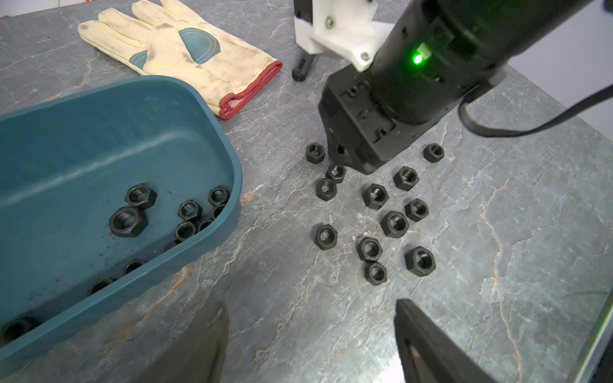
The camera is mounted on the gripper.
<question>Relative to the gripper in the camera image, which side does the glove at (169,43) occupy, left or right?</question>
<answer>left</answer>
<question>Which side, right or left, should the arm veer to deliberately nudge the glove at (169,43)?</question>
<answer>left</answer>
